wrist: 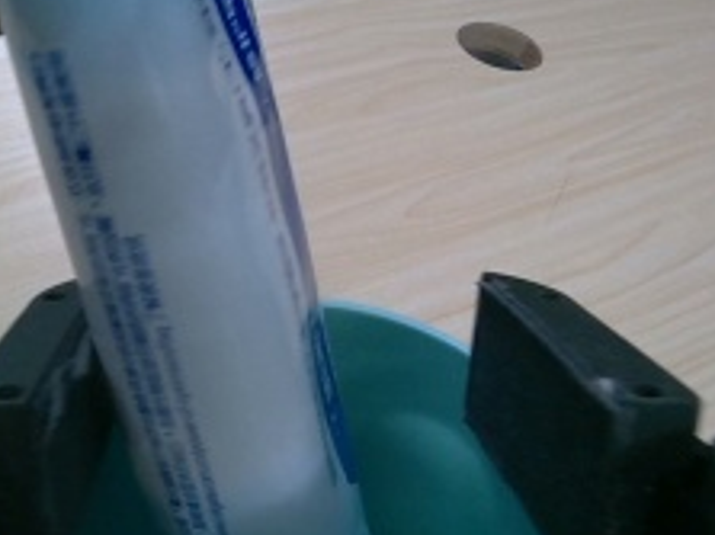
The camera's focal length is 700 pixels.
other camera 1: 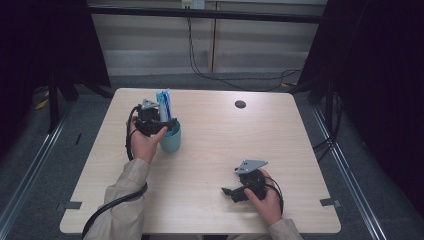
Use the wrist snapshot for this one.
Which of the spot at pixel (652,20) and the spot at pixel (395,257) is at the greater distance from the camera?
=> the spot at pixel (652,20)
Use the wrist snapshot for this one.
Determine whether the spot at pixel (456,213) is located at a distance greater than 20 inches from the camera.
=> no
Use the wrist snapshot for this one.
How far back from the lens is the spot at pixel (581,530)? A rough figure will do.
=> 3 inches
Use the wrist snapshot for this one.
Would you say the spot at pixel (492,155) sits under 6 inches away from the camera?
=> no
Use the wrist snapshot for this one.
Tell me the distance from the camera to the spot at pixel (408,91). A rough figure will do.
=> 14 inches
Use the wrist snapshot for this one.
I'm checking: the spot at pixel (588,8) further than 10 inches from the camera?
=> yes
